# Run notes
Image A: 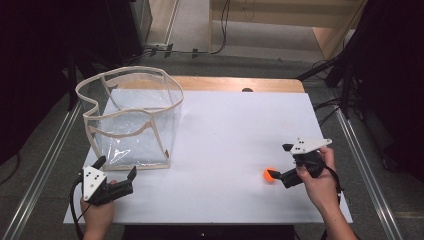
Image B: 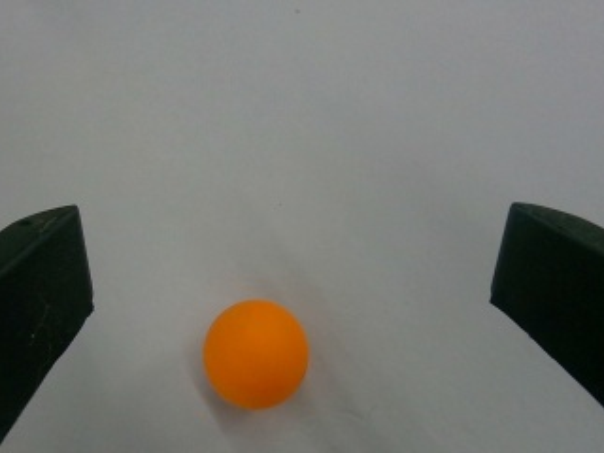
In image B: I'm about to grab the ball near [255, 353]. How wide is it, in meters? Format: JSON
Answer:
{"answer_m": 0.038}
